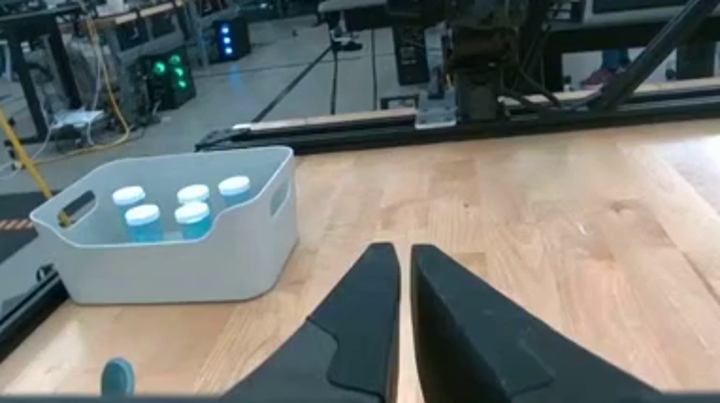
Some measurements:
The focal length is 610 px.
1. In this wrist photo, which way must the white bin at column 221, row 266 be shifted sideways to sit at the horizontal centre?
right
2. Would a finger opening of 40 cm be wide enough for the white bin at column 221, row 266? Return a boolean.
true
